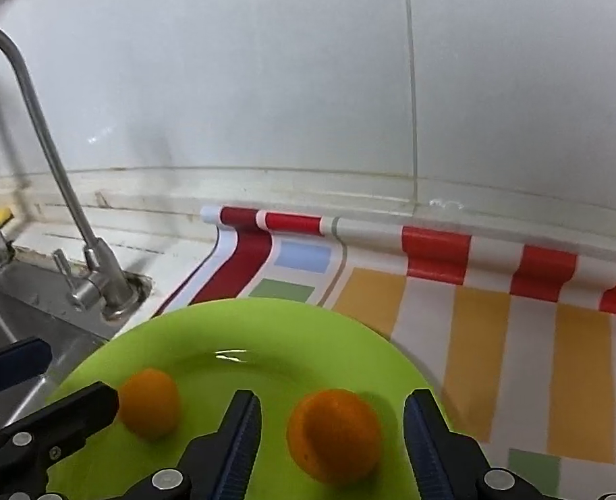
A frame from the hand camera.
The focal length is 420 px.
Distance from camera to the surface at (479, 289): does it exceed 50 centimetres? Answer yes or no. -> no
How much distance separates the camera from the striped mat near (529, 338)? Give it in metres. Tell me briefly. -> Along the camera's viewing axis, the striped mat near (529, 338) is 0.212 metres out.
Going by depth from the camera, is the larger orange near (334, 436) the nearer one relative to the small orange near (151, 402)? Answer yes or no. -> yes
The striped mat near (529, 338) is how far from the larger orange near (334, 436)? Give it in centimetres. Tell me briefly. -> The larger orange near (334, 436) and the striped mat near (529, 338) are 13.6 centimetres apart.
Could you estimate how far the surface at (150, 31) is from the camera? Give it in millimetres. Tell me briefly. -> The surface at (150, 31) has a depth from the camera of 265 millimetres.
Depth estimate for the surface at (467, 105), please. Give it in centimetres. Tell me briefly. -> The camera is separated from the surface at (467, 105) by 21.3 centimetres.
